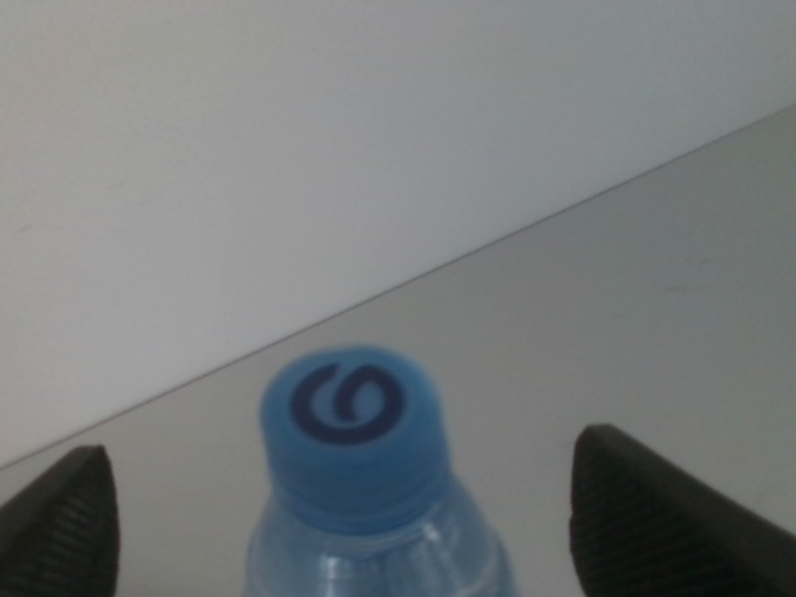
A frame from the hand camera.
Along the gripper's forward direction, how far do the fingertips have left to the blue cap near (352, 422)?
21.3cm.
